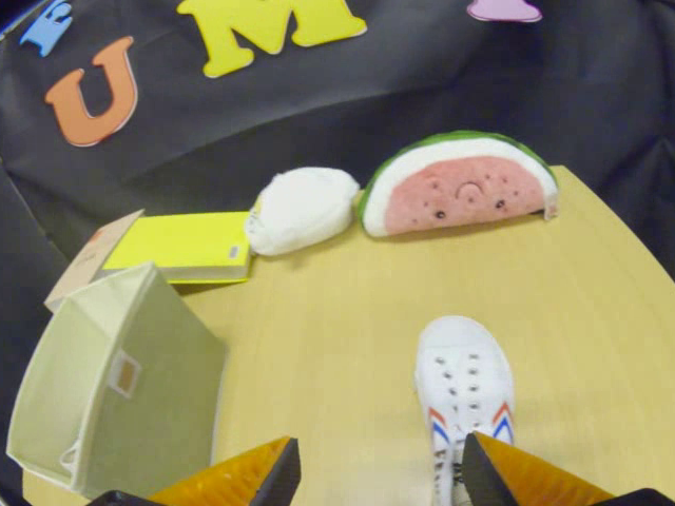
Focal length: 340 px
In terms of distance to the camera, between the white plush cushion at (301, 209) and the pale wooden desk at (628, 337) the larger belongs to the white plush cushion.
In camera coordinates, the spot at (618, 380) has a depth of 22 centimetres.
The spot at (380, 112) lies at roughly 67 centimetres from the camera.
